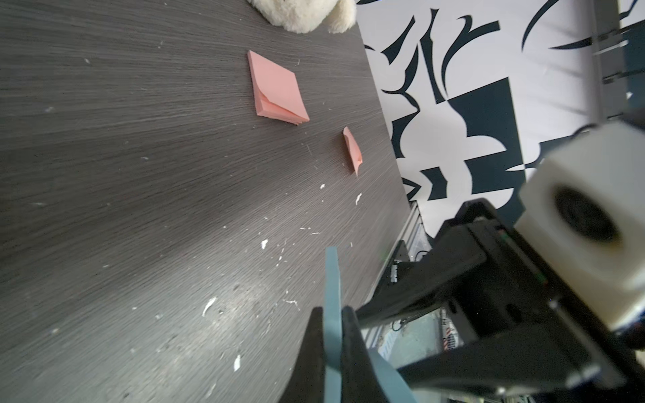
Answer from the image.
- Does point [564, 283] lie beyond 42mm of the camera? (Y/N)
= Y
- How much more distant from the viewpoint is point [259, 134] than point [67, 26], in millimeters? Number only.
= 118
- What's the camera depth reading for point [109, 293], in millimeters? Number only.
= 149
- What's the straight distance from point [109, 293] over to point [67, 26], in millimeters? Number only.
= 172
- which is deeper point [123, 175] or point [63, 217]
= point [123, 175]
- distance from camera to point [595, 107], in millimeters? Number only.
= 477
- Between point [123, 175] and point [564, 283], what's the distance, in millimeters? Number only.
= 270
